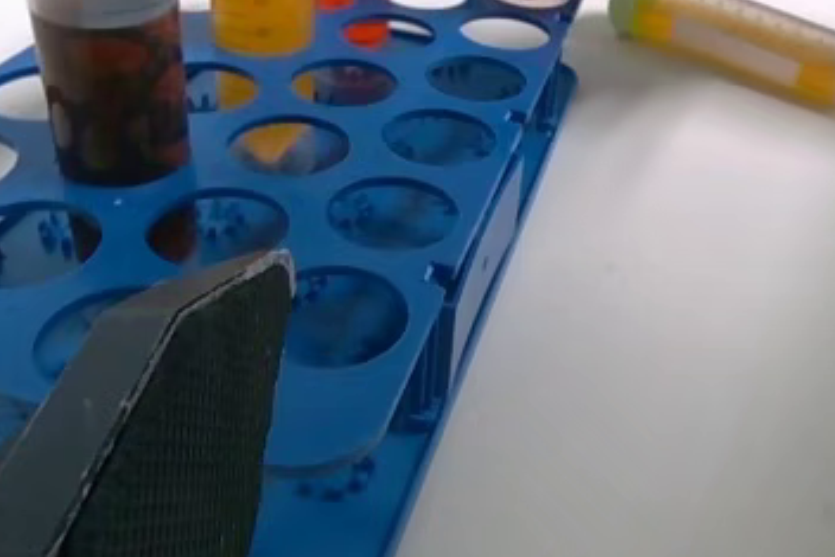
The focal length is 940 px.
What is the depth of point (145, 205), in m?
0.20
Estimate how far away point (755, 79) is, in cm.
39.2
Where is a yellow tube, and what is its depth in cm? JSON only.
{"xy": [786, 55], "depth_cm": 38.3}
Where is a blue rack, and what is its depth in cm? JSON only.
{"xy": [385, 162], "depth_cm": 22.6}
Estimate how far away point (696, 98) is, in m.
0.38
